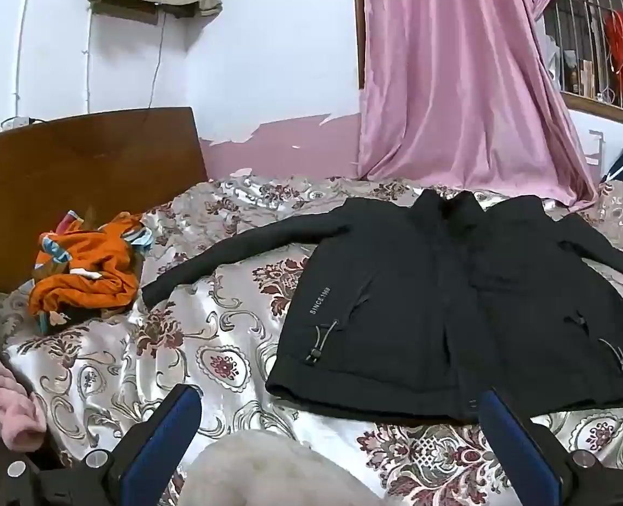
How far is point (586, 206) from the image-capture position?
1035 mm

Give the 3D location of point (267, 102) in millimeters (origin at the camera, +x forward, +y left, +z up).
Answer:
(1570, 232, 763)

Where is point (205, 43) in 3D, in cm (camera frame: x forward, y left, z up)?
(151.2, 60.0, 116.5)

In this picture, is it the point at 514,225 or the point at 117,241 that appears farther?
the point at 117,241

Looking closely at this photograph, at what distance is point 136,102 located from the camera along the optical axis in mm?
1247

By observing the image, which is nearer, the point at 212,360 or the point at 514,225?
the point at 212,360

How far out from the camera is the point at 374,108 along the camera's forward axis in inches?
51.41

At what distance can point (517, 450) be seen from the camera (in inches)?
2.67

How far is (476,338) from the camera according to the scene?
32.8cm

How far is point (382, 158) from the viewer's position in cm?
145.0

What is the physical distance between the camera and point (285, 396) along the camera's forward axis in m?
0.331

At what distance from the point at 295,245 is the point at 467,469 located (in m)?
0.481

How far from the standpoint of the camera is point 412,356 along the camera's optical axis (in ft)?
1.122

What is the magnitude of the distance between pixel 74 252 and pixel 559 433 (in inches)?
36.32

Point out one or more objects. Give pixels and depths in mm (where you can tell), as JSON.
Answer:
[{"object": "black jacket", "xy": [454, 306], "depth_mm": 373}, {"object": "floral satin bedspread", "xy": [215, 349], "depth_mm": 412}, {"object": "pink curtain", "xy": [454, 51], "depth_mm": 1180}, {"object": "wooden headboard", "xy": [74, 165], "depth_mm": 881}, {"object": "barred window", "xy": [601, 51]}, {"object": "crumpled orange cloth", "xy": [87, 263], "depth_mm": 624}]

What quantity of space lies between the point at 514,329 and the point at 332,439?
10.32 inches

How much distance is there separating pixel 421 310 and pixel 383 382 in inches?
4.24

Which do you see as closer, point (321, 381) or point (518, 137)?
point (321, 381)
